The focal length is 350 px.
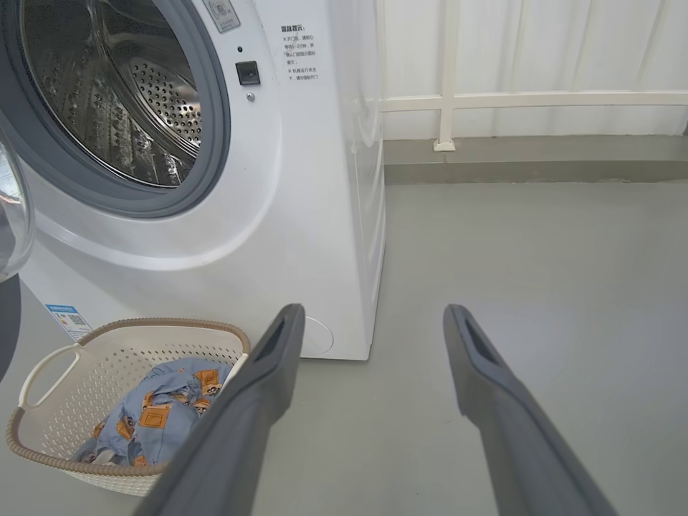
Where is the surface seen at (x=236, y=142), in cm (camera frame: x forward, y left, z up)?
(40.2, 12.0, 12.9)

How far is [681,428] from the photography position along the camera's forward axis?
439 millimetres

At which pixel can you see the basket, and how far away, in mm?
(118, 358), 569 mm

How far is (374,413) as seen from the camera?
52.4 centimetres

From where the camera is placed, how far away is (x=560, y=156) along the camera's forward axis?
1036 millimetres

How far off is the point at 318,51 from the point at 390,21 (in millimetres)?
851

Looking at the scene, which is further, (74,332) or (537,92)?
(537,92)

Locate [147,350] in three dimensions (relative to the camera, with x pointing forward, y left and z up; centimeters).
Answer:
(58.1, 31.6, -14.9)

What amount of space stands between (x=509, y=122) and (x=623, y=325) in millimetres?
834

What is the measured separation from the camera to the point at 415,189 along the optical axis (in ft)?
3.614

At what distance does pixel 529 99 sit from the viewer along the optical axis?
3.290 feet

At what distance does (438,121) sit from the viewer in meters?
1.155

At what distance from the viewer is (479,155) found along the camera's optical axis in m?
1.096

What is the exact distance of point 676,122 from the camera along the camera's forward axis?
107.7 centimetres

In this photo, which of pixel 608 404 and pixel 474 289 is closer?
pixel 608 404

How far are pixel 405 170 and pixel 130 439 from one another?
940 millimetres

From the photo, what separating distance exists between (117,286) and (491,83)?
110.2cm
